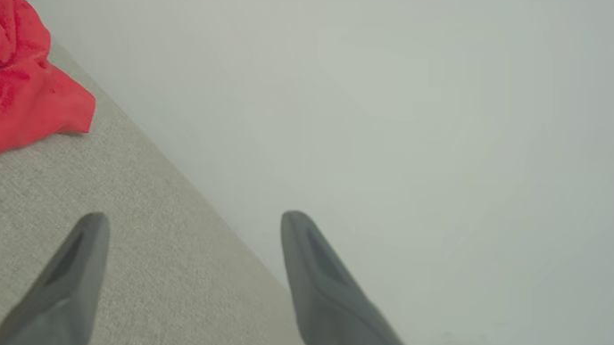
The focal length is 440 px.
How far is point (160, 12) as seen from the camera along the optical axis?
54.3 centimetres

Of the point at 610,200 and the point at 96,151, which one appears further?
the point at 610,200

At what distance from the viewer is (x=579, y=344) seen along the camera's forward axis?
3.023ft

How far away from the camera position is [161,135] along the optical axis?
619 mm

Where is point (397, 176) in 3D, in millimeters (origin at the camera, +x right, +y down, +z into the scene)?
(130, 8, 703)

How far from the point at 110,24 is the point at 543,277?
806 millimetres

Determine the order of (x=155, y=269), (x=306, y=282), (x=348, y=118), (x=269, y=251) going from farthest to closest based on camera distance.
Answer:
(x=269, y=251) > (x=348, y=118) > (x=155, y=269) > (x=306, y=282)

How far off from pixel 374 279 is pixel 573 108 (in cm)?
38.5

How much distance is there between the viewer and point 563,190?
29.39 inches

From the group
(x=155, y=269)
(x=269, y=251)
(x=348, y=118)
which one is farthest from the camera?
(x=269, y=251)

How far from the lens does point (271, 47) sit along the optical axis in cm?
58.6

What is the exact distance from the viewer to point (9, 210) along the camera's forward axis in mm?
217

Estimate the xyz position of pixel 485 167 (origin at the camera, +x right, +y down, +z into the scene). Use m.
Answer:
(0.256, -0.007, 0.714)

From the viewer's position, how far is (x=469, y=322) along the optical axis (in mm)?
867

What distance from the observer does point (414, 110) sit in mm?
656

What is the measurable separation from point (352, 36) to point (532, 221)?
425 millimetres

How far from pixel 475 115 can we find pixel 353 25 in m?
0.218

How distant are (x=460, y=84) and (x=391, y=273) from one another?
0.332 meters

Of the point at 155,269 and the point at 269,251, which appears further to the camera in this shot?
the point at 269,251

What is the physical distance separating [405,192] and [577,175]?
0.251 meters

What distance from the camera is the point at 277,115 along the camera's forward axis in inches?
24.84

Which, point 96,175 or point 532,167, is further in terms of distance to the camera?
point 532,167

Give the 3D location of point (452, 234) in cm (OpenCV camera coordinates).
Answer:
(22.9, 10.2, 76.7)
